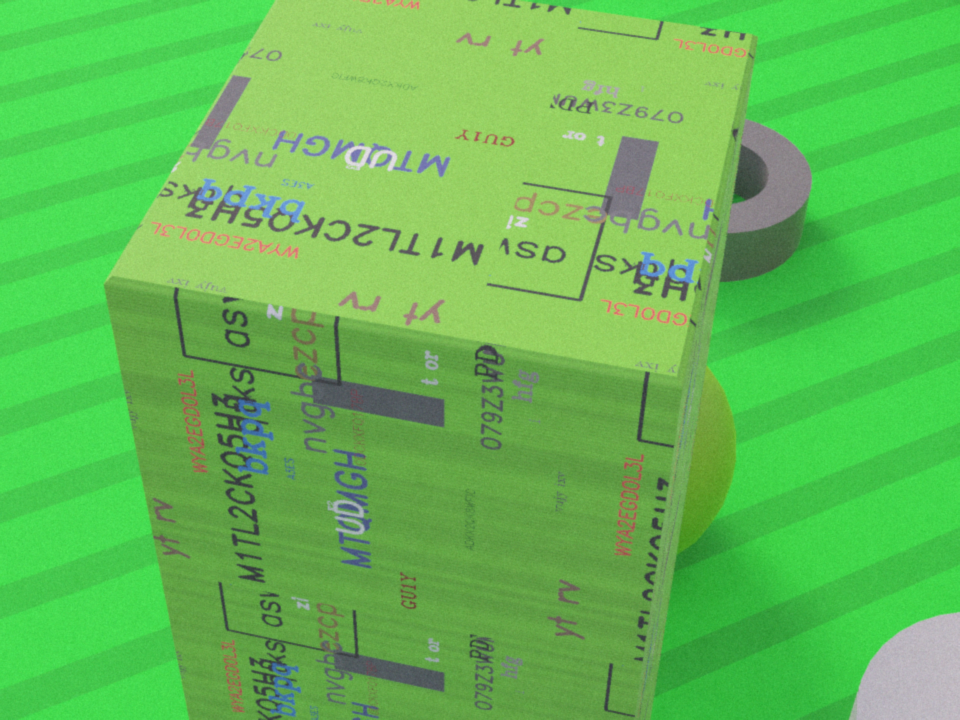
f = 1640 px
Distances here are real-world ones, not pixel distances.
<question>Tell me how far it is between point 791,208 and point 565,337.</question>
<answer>12.5 inches</answer>
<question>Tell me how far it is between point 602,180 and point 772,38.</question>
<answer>15.8 inches</answer>
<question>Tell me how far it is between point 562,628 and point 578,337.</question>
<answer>1.8 inches</answer>
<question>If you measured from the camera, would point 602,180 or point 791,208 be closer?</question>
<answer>Point 602,180</answer>
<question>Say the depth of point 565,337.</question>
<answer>7.0 inches</answer>
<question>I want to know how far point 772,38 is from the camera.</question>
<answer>22.7 inches</answer>
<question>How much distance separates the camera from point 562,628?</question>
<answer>8.1 inches</answer>
